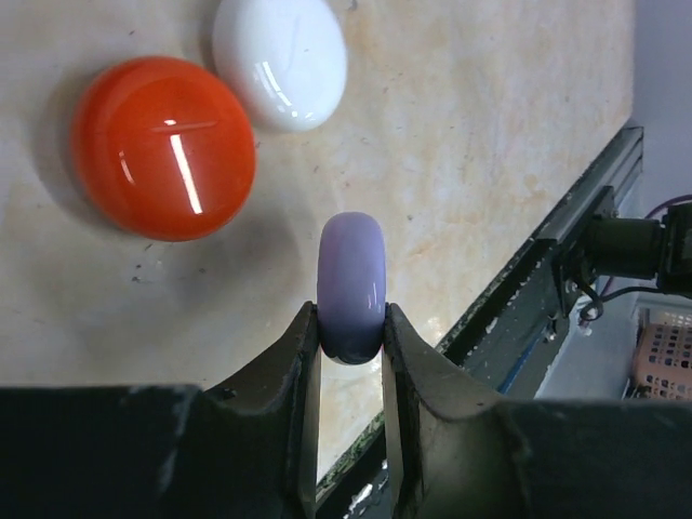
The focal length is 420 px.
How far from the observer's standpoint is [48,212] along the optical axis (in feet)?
0.349

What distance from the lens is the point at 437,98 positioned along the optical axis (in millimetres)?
229

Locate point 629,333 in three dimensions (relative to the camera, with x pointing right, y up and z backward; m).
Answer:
(0.484, -0.128, -0.727)

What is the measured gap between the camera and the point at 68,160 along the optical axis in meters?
0.108

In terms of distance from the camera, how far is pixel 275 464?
0.207 ft

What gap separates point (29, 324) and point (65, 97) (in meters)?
0.058

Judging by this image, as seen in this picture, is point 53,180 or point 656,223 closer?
point 53,180

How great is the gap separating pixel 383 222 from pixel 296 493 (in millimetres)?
146

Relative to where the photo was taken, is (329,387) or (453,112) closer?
(329,387)

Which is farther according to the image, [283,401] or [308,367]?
[308,367]

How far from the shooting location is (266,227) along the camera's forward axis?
0.157 meters

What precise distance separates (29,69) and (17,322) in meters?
0.062

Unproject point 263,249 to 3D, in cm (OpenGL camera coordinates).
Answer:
(-3.3, 0.4, -15.7)

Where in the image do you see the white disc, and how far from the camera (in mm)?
(279, 63), 129 mm

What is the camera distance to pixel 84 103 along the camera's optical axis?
0.098 meters

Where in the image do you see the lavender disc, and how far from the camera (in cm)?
(351,276), 11.6 cm

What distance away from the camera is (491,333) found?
0.312 m

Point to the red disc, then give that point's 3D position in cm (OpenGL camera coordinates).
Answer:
[162,147], at (-4.7, 2.8, -10.5)

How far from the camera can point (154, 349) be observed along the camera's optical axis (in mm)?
131
